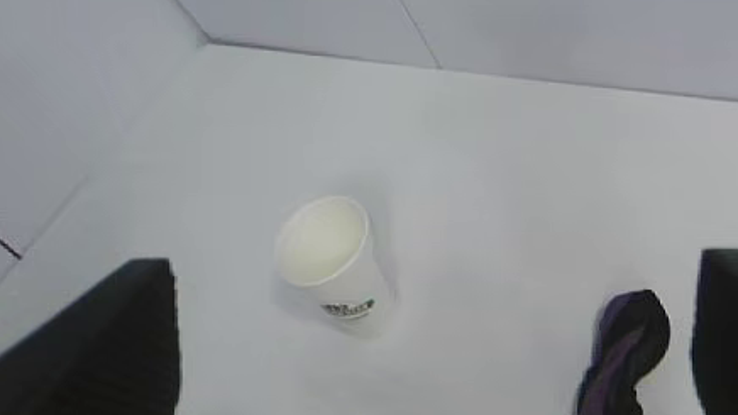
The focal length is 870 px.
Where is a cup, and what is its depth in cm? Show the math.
Position in the image: (324, 256)
Opposite edges: (309, 201), (351, 332)
Apparent size = sqrt((351 - 309)^2 + (332 - 201)^2) = 138 px
True size ≈ 11.6 cm
Depth = focal length * true size / apparent size = 870 * 11.6 / 138 = 73.1 cm
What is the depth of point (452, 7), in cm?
83.2
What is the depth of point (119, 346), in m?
0.100
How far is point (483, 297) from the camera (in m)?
0.727
